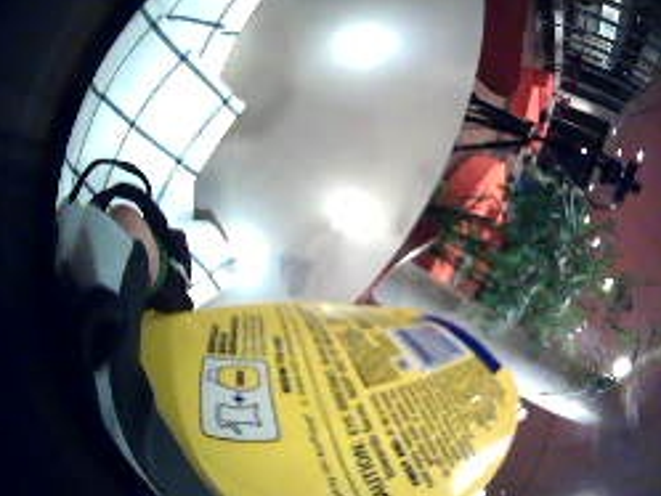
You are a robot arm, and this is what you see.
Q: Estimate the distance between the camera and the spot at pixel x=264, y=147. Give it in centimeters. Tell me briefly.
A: Roughly 16.7 centimetres from the viewpoint.
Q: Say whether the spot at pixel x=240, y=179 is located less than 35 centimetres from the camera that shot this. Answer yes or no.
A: yes
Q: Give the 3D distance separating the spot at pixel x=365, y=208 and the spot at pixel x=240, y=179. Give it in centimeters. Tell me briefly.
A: Around 17.4 centimetres, point to point.
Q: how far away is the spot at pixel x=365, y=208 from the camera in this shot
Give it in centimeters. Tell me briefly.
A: Close to 28.3 centimetres.
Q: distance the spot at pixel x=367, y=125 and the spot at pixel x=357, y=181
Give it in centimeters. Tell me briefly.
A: Just about 7.1 centimetres.
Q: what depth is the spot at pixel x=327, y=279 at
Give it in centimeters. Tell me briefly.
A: 32.9 centimetres, roughly.
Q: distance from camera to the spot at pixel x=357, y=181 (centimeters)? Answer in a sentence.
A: I'd say 24.7 centimetres.
